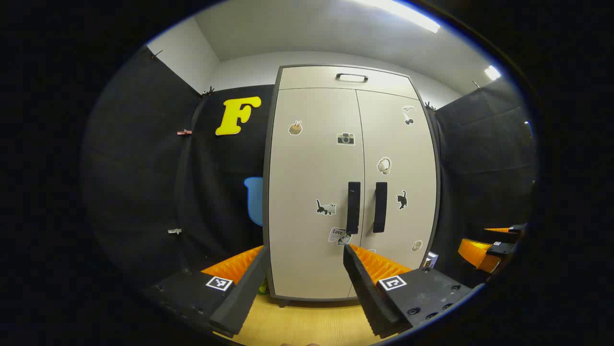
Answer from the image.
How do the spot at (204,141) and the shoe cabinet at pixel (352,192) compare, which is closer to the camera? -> That's the shoe cabinet at pixel (352,192).
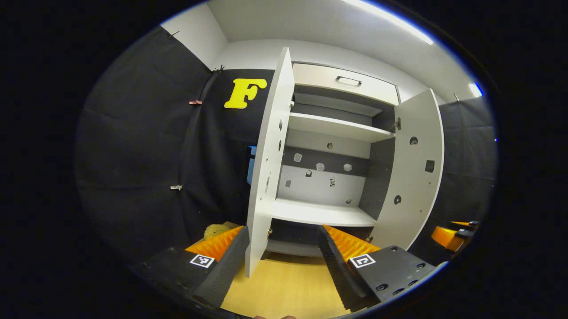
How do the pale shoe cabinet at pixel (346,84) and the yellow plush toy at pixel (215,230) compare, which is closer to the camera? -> That's the pale shoe cabinet.
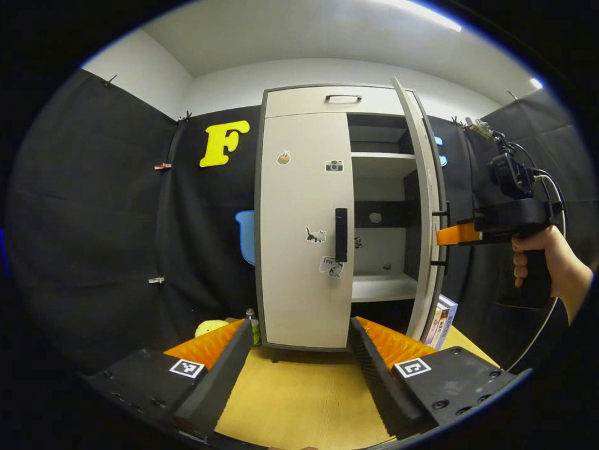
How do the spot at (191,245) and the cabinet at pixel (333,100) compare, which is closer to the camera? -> That's the cabinet at pixel (333,100).
